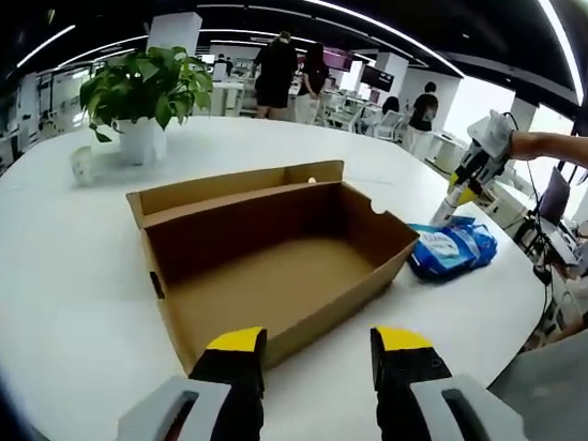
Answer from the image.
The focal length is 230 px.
The scene depth at the brown cardboard shoe box seen at x=275, y=260 is 0.31 metres.
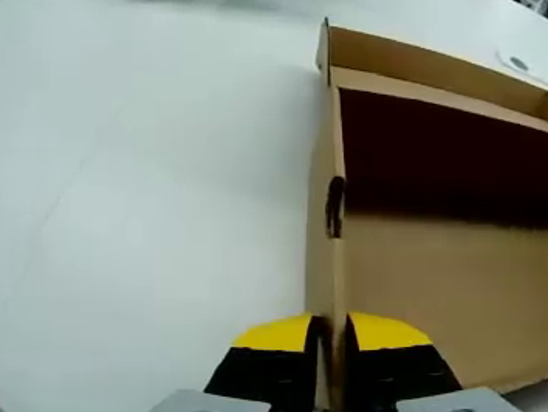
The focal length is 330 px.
The scene depth at the round white table seen at x=106, y=143 is 0.25 metres.
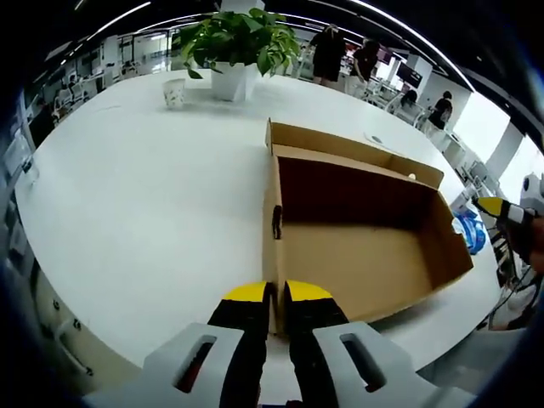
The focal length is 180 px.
The scene depth at the brown cardboard shoe box seen at x=356, y=246 is 0.20 metres.
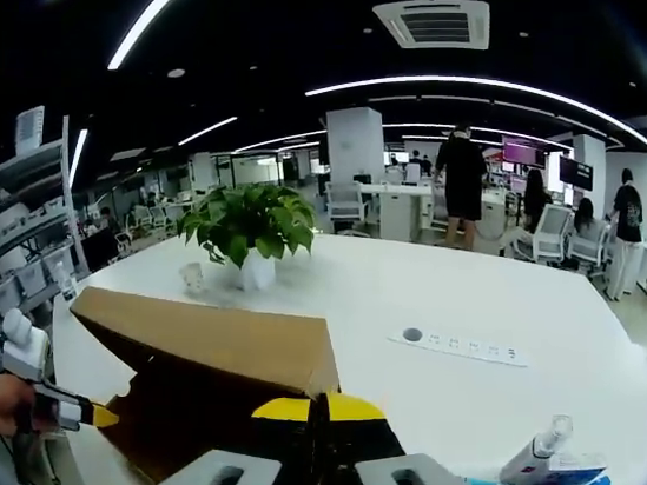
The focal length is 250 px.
The scene depth at the paper cup seen at x=190, y=280 is 0.66 metres.
